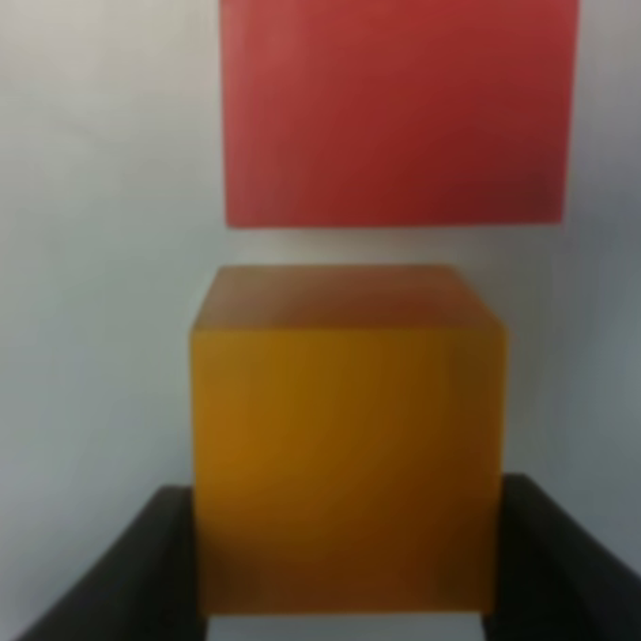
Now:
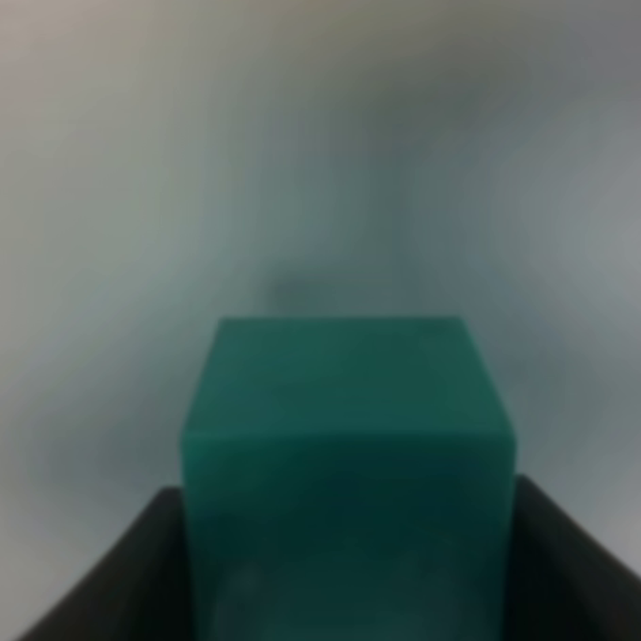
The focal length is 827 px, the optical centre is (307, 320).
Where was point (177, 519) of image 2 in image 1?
moved
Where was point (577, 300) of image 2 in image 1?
out of view
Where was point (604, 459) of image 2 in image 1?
out of view
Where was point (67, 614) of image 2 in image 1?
on the gripper
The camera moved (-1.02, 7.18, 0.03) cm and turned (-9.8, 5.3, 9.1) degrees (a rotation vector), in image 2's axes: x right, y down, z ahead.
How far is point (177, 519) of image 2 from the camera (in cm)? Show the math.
In image 1: it moved, so can't triangulate
Depth by eye ~ 11.8 cm
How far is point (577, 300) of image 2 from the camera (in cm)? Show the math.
In image 1: out of view, so can't triangulate
Depth by eye ~ 17.9 cm
